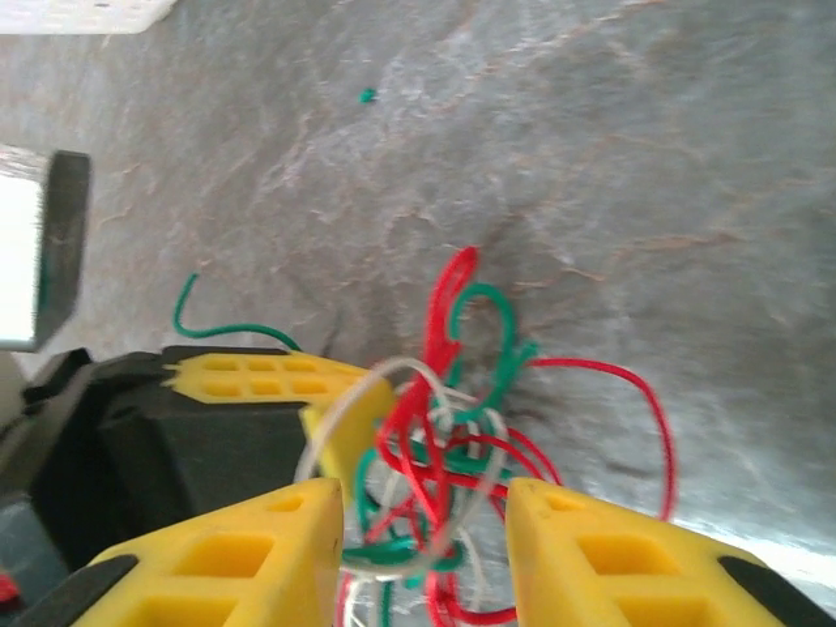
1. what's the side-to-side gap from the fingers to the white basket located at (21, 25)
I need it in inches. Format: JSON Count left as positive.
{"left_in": 6.6}
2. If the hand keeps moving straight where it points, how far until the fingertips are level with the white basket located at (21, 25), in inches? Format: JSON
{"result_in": 6.8}
